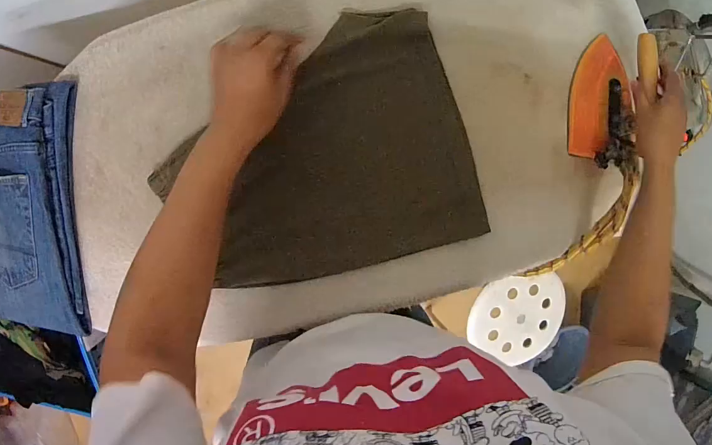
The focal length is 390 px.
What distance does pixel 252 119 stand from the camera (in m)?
0.34

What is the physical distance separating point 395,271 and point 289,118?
0.746 ft

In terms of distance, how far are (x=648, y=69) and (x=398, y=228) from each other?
39.2cm

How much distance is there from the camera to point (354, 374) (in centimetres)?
29.0

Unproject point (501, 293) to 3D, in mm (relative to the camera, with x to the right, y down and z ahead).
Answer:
(370, 188, 926)

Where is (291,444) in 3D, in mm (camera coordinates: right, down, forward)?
(-37, 132, 199)

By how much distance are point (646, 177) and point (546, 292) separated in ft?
2.17

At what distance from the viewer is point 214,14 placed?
40.9 centimetres

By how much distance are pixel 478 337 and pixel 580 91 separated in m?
0.69

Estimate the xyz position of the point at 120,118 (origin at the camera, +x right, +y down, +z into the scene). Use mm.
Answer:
(-304, -126, 416)

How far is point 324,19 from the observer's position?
42.7 cm

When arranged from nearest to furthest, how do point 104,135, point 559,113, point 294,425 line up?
point 294,425 < point 104,135 < point 559,113

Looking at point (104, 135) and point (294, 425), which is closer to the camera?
point (294, 425)

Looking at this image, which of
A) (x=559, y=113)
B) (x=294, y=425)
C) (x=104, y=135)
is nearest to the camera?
(x=294, y=425)

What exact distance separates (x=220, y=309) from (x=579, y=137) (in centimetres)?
54.4

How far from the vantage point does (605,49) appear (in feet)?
1.46

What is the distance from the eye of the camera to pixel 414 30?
418 mm

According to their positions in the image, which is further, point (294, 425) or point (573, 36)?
point (573, 36)

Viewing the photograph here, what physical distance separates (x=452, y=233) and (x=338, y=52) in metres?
0.26

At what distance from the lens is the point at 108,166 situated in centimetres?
42.5

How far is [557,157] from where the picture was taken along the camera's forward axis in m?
0.49

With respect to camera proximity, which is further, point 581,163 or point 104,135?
point 581,163

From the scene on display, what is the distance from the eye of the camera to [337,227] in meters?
0.46
